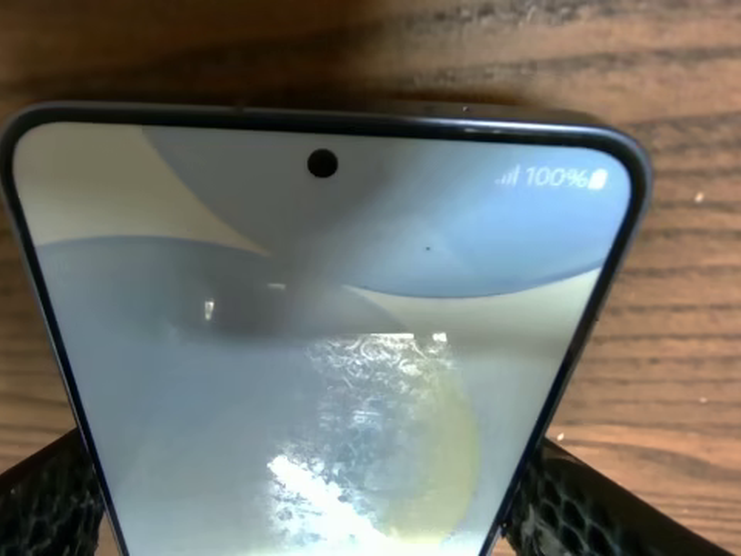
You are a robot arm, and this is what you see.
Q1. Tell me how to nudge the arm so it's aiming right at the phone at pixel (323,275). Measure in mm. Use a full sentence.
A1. For a straight-on approach to the phone, shift the end effector 2mm to the right and 43mm up.

